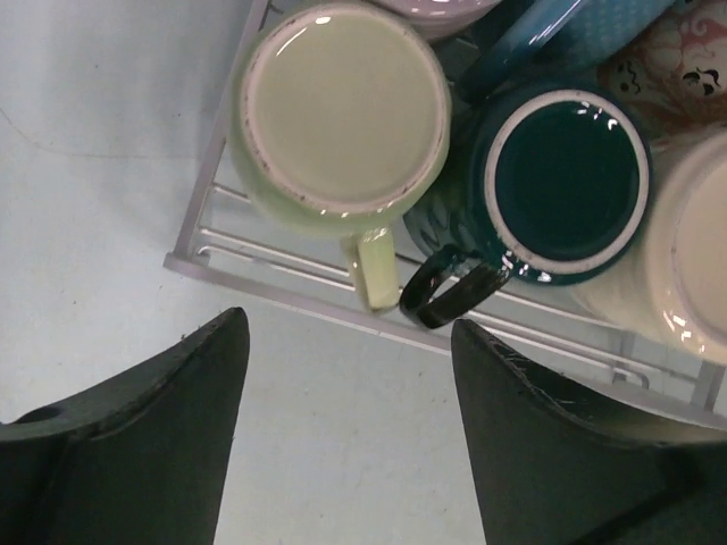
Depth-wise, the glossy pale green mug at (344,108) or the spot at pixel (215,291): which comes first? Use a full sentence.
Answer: Out of the glossy pale green mug at (344,108) and the spot at pixel (215,291), closest to the camera is the glossy pale green mug at (344,108).
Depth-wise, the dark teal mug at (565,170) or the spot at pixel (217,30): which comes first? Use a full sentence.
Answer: Out of the dark teal mug at (565,170) and the spot at pixel (217,30), closest to the camera is the dark teal mug at (565,170).
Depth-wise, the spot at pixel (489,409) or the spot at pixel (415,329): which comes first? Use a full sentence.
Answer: Out of the spot at pixel (489,409) and the spot at pixel (415,329), closest to the camera is the spot at pixel (489,409).
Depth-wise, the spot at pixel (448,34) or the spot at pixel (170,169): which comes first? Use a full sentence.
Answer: Out of the spot at pixel (448,34) and the spot at pixel (170,169), closest to the camera is the spot at pixel (448,34).
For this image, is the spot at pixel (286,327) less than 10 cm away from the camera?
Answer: No
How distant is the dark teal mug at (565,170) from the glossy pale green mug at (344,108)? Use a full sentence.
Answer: distance from the glossy pale green mug at (344,108) to the dark teal mug at (565,170) is roughly 8.9 cm
